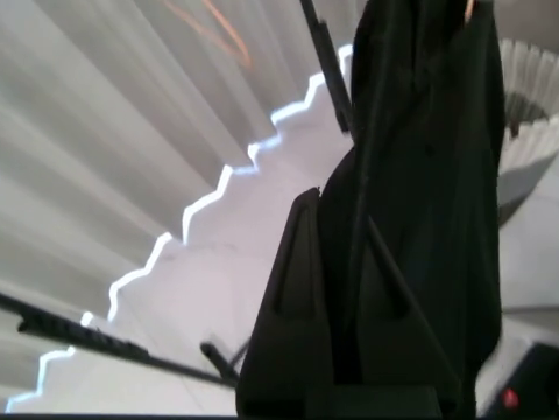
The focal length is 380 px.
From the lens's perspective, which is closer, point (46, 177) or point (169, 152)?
point (46, 177)

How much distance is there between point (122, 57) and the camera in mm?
1108

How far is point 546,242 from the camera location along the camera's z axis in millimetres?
1054

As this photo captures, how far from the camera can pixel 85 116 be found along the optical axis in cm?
111.8

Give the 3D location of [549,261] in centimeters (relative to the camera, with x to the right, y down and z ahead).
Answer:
(75.8, 14.6, 102.9)

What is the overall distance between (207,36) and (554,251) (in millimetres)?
1245

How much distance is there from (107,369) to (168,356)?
9.55 inches

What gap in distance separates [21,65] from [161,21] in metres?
0.39

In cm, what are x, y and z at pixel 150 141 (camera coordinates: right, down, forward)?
(-43.8, -23.3, 130.5)

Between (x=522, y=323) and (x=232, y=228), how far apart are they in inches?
39.64

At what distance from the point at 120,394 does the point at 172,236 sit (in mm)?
594

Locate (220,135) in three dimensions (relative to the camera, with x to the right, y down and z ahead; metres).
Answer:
(-0.229, -0.292, 1.499)

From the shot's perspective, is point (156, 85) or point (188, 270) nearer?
point (156, 85)

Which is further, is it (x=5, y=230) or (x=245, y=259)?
(x=245, y=259)

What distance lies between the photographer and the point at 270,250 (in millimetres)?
1369

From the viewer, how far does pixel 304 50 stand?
157.9 cm

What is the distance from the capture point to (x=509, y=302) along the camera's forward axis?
1009 mm

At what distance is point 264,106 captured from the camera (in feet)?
5.20

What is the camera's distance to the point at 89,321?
1.46m

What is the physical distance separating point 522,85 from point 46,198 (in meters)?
1.38

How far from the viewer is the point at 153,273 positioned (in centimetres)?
149.8
